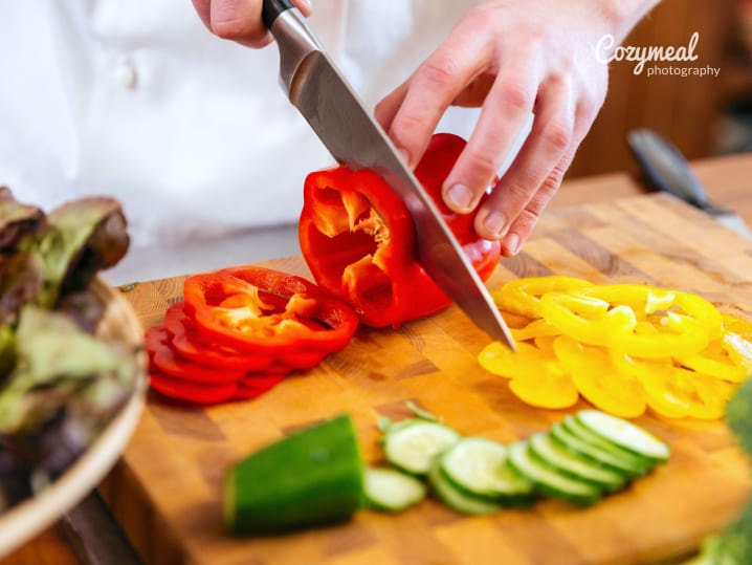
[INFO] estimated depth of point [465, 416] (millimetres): 694
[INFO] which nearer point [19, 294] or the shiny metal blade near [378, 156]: point [19, 294]
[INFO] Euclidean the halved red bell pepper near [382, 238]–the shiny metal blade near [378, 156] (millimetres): 44
